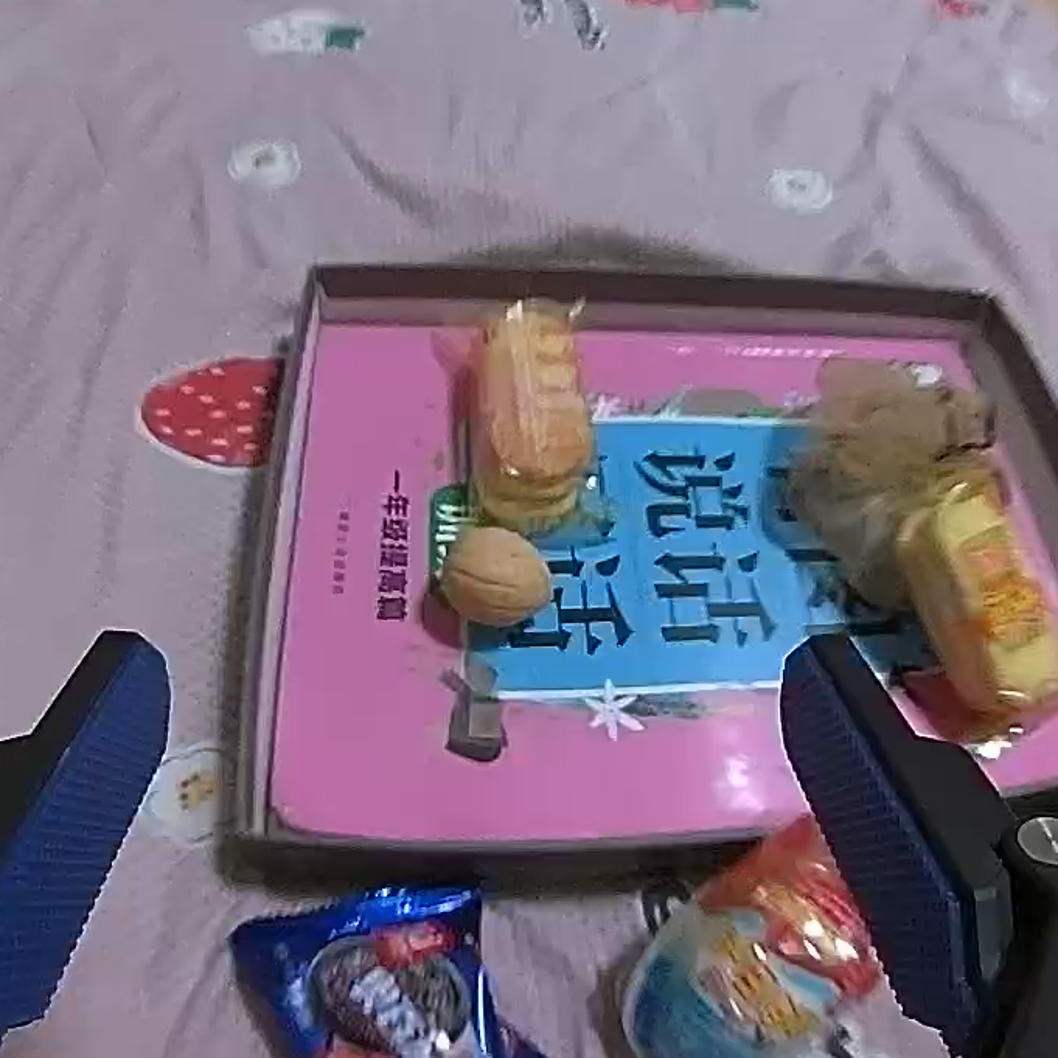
Prompt: If the photo were cut vertically halfway between the brown pouch and the orange biscuit pack near 532,414, would the orange biscuit pack near 532,414 be on the right or left piece?
A: right
B: left
Response: B: left

Prompt: If a tool sweeps the walnut rightward in the camera image, does the walnut get closer to the yellow wafer pack near 990,600?
A: no
B: yes
Response: B: yes

Prompt: With zero at the image's left edge, would a horizontal ruler reading at the walnut exceed one at the yellow wafer pack near 990,600?
A: yes
B: no
Response: B: no

Prompt: If the brown pouch were packed so it is in the same image column as the blue snack packet near 400,1012, would that mean pushing it right?
A: yes
B: no
Response: B: no

